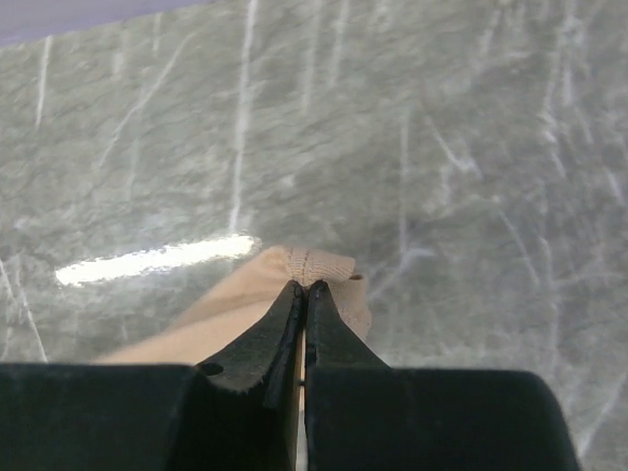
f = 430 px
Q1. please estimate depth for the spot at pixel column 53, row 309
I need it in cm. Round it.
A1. Maybe 31 centimeters.

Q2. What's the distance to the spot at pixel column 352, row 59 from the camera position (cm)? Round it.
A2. 29 centimeters or so.

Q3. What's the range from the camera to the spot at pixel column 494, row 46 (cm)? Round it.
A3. It's 28 centimeters away.

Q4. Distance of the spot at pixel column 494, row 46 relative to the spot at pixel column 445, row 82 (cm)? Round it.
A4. Approximately 4 centimeters.

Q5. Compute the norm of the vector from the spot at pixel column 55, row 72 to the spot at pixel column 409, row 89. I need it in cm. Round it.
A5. I get 25 centimeters.

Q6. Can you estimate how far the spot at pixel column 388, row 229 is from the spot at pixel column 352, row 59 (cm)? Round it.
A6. 12 centimeters

